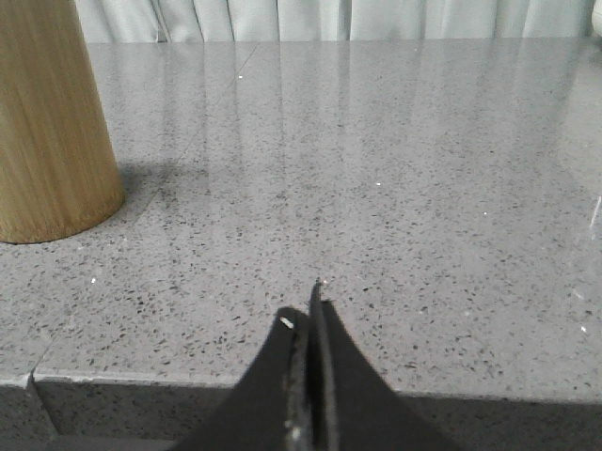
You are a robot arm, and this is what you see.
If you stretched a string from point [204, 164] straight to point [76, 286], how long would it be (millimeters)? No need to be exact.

144

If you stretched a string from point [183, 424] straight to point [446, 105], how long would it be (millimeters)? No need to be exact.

374

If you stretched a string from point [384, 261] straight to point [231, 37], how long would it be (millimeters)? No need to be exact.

588

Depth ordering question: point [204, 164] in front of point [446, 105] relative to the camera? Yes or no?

yes

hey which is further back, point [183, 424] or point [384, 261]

point [384, 261]

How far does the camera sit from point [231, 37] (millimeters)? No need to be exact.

724

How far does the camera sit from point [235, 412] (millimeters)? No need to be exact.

71

